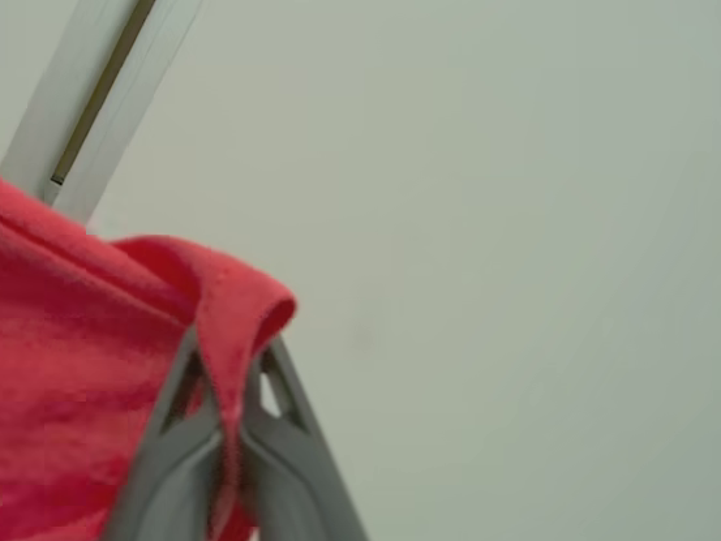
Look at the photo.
The spot at x=610, y=468 lies at roughly 22.9 inches from the camera.
Along the camera's viewing axis, the spot at x=423, y=406 is 21.4 inches out.
The segment joining the spot at x=403, y=391 and the spot at x=423, y=406 has a length of 0.8 inches.
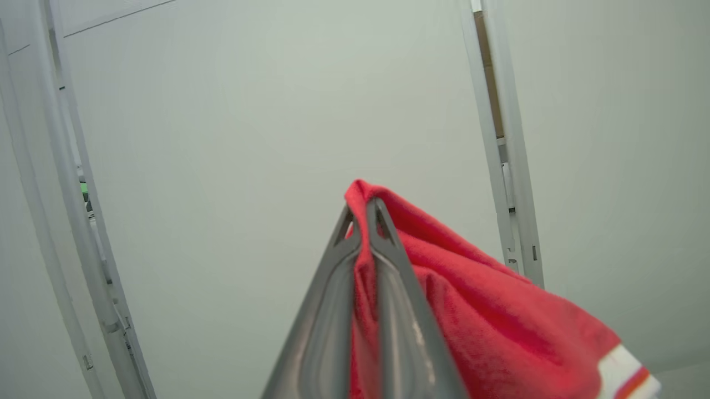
The spot at x=288, y=207 lies at roughly 25.4 inches from the camera.
Along the camera's viewing axis, the spot at x=424, y=22 is 23.5 inches out.
The segment joining the spot at x=424, y=22 and the spot at x=97, y=301 has a length of 40.9 inches.
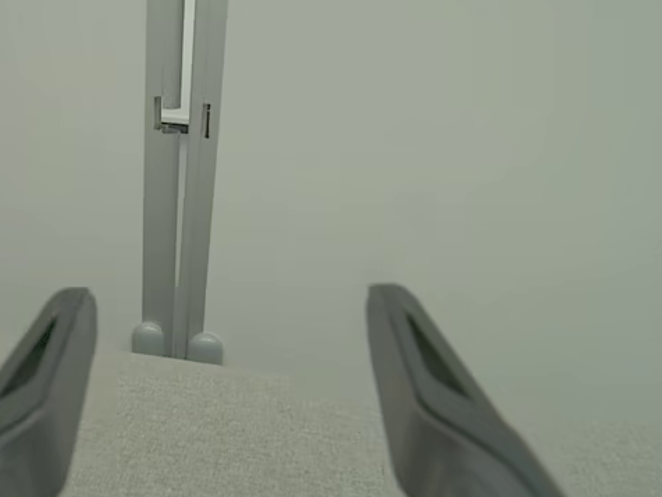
The spot at x=573, y=34 lies at roughly 26.5 inches from the camera.
Along the camera's viewing axis, the spot at x=225, y=472 is 14.2 inches out.
The segment joining the spot at x=634, y=494 and the spot at x=225, y=472 has a length of 9.0 inches.
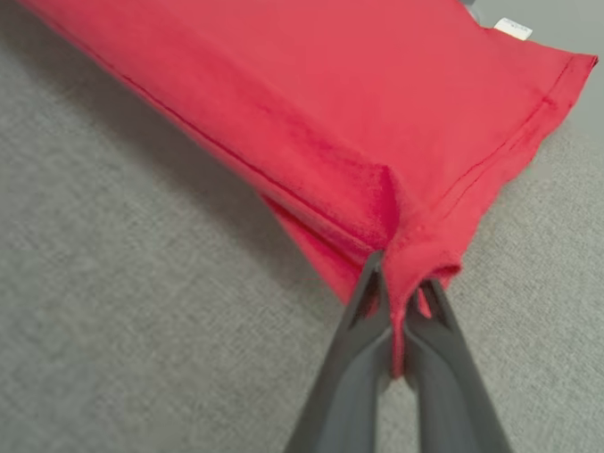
The spot at x=219, y=191 lies at roughly 6.4 inches from the camera.
Along the camera's viewing axis, the spot at x=561, y=300 is 7.1 inches out.
The segment joining the spot at x=536, y=374 and the spot at x=561, y=300 has a length of 1.6 inches.
